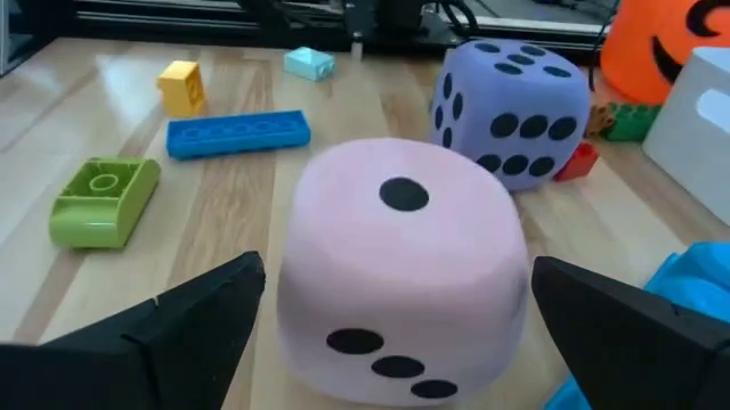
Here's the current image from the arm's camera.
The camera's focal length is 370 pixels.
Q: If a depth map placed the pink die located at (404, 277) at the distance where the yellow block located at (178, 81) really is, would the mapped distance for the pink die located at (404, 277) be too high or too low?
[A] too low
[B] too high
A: B
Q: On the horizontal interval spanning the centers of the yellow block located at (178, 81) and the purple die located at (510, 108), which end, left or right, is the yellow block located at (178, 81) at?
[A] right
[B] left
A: B
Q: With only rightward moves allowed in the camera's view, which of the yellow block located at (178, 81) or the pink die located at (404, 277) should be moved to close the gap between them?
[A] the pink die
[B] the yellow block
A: B
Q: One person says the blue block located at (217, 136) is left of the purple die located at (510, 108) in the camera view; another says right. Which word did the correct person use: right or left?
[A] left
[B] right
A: A
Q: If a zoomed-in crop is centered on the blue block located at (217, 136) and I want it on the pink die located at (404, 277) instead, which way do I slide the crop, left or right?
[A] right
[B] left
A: A
